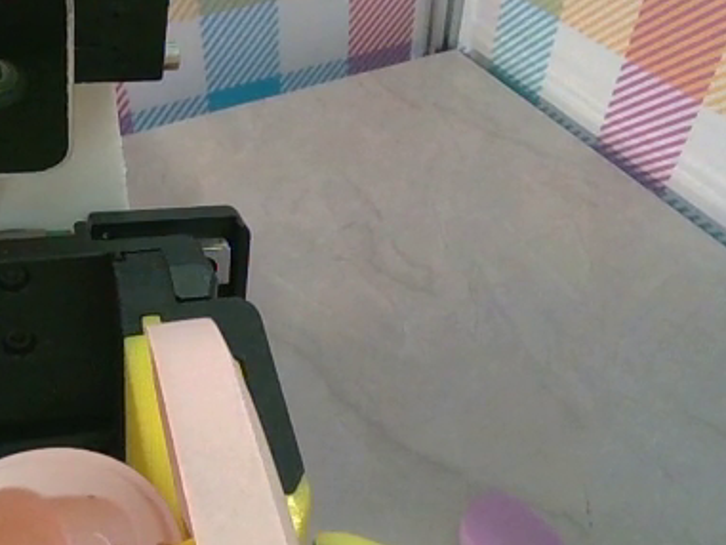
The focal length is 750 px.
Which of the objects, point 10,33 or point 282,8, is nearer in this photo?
point 10,33

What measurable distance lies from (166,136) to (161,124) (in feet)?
0.29

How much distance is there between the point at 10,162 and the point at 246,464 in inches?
2.96

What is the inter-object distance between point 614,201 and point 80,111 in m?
0.60

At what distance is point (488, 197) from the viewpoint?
2.196ft

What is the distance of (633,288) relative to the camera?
593 millimetres

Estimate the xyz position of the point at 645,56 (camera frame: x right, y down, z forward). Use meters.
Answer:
(0.241, -0.187, 0.680)

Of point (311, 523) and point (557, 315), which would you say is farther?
point (557, 315)

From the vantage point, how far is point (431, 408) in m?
0.50

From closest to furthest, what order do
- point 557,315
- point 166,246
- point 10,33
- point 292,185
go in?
point 10,33 < point 166,246 < point 557,315 < point 292,185

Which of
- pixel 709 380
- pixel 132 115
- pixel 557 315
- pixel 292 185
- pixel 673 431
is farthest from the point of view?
pixel 132 115

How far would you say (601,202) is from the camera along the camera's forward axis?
67.1 centimetres

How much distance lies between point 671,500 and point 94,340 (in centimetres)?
41.1

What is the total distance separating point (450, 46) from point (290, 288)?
1.521 ft

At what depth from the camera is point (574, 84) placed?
2.495ft

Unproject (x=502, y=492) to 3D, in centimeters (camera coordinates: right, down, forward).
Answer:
(8.2, 13.2, 45.7)

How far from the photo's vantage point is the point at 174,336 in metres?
0.08

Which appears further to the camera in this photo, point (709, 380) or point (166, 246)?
point (709, 380)

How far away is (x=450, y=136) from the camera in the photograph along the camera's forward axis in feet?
2.43

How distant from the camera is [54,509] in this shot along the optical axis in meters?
0.10

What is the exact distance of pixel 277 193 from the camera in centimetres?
66.2

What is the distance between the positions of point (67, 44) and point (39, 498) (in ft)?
0.21

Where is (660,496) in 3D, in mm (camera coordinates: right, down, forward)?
(176, 134, 463)
